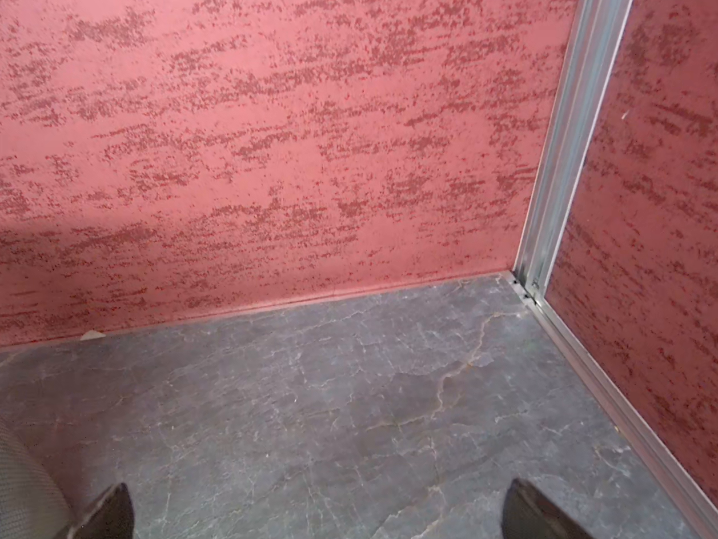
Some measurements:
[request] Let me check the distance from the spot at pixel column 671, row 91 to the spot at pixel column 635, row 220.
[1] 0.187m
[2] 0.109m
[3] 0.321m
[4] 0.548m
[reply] [2] 0.109m
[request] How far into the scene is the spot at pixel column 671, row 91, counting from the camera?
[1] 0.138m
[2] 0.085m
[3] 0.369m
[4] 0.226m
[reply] [3] 0.369m
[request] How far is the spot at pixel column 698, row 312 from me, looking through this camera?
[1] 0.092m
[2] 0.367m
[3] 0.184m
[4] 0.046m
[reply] [2] 0.367m
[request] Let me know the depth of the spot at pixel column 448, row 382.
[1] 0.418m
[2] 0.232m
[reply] [1] 0.418m
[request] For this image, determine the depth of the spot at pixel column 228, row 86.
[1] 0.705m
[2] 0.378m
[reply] [2] 0.378m
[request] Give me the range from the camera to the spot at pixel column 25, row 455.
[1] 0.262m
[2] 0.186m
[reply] [1] 0.262m
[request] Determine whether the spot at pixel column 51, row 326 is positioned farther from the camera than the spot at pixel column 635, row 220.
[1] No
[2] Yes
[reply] [2] Yes
